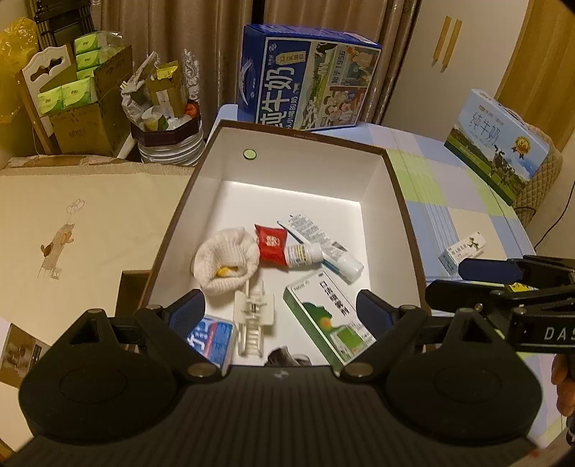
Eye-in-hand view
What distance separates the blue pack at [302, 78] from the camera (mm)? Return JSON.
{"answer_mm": 444}
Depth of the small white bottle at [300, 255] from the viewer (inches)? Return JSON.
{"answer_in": 12.9}
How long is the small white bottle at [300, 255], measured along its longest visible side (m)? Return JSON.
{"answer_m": 0.047}
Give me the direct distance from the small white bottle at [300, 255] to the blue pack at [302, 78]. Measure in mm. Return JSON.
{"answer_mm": 333}
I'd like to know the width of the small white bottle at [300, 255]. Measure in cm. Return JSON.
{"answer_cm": 2.7}
